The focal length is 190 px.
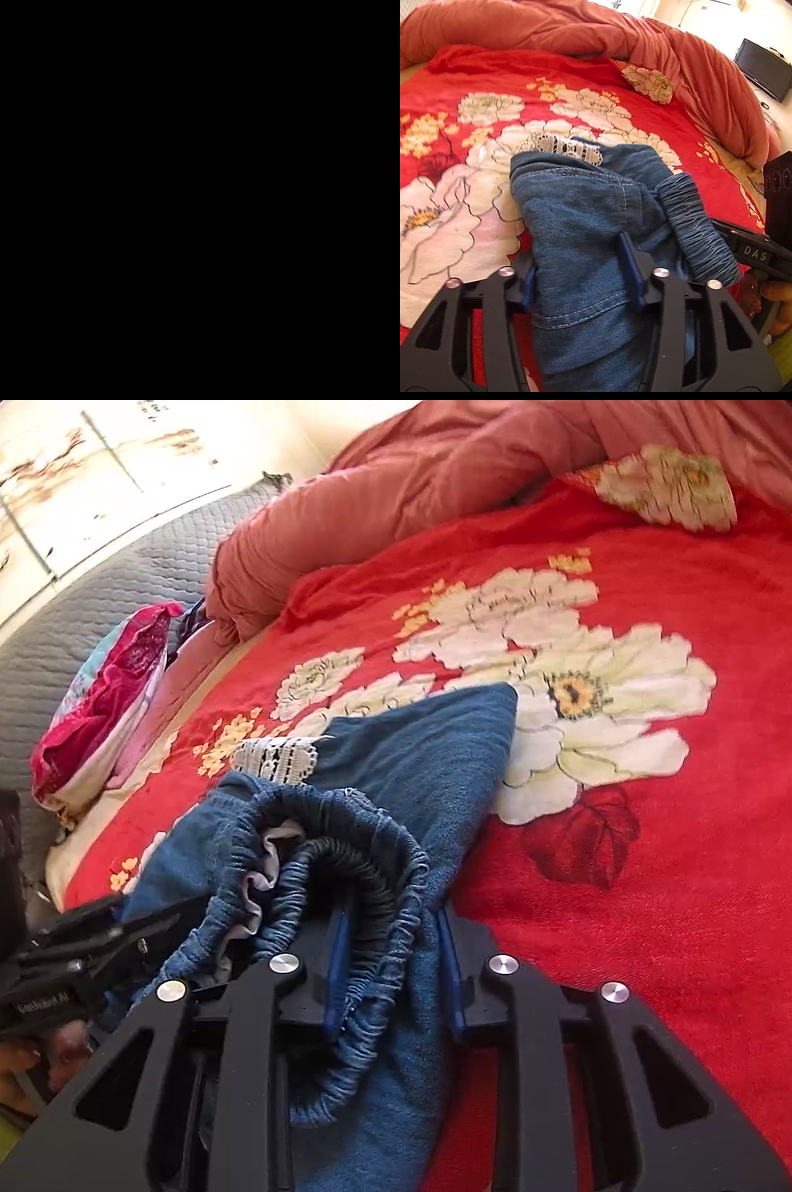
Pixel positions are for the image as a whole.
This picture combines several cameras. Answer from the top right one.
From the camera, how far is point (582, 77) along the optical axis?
0.426 m

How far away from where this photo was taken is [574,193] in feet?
0.388

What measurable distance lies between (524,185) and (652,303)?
0.336 feet

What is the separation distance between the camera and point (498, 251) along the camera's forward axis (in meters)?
0.110

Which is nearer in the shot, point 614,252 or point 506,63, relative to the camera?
point 614,252

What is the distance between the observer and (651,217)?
13.1 cm

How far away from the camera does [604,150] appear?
7.44 inches

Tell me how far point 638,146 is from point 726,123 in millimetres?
493

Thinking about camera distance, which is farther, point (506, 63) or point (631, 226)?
point (506, 63)

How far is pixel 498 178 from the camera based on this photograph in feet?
0.505

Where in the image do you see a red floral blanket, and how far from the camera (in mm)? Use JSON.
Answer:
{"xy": [432, 127], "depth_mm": 164}

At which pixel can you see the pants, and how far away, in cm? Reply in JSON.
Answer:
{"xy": [582, 217], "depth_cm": 11.1}

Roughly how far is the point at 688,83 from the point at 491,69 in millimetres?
602

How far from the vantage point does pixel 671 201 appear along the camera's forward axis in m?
0.133

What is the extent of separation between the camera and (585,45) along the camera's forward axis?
406 millimetres

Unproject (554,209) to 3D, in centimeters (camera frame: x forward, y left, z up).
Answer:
(10.6, 2.4, -0.8)

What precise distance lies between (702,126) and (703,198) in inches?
16.53

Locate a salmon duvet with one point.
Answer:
(552,27)

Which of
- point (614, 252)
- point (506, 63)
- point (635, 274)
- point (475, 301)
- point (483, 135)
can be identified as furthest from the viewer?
point (506, 63)

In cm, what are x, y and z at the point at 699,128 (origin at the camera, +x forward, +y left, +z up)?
(52.8, -35.1, 22.2)
